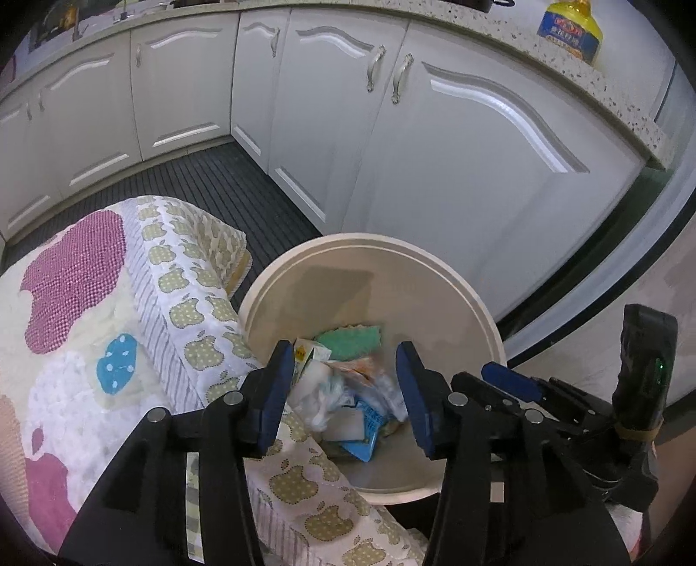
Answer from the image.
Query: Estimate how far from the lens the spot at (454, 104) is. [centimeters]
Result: approximately 33.4 cm
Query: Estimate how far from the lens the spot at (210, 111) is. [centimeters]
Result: approximately 93.5 cm
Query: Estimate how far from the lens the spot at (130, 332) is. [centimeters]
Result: approximately 11.5 cm
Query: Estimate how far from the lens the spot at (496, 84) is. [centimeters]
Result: approximately 26.3 cm
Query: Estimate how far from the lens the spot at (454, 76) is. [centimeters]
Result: approximately 30.4 cm
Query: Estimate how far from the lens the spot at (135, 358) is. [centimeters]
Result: approximately 10.8 cm
